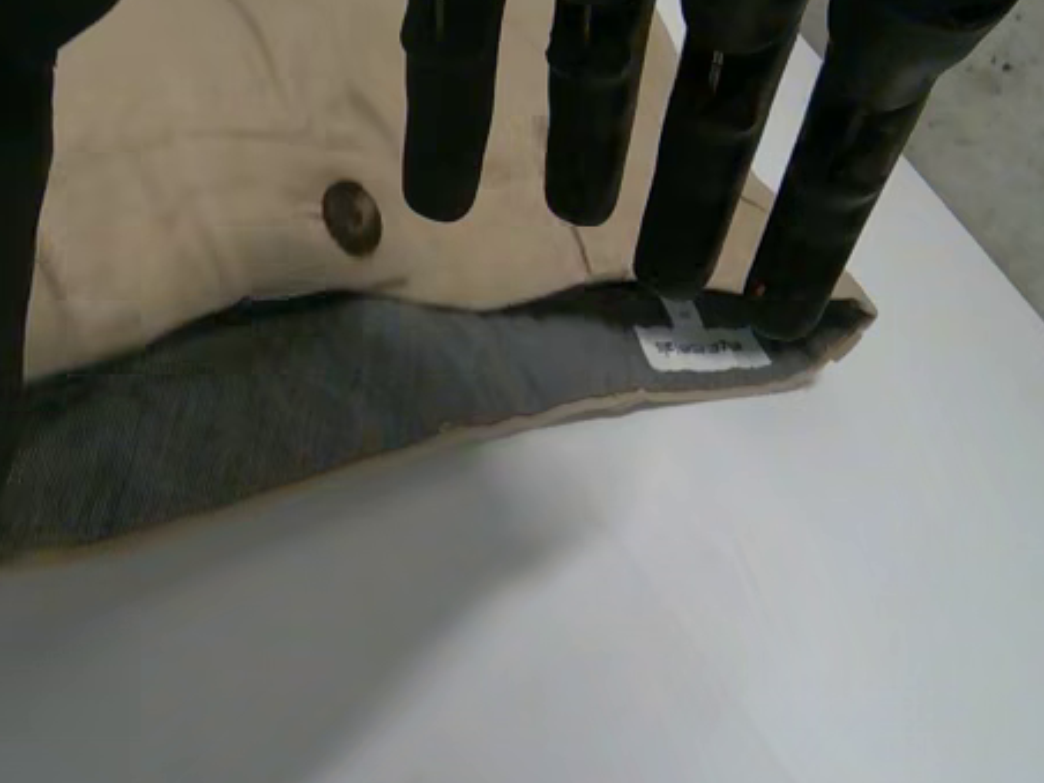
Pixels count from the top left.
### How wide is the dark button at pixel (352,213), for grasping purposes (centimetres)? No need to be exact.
Looks like 2 centimetres.

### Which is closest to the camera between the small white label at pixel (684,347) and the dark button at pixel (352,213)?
The dark button.

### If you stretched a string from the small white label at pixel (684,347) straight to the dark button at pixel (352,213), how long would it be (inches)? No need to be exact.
I'd say 5 inches.

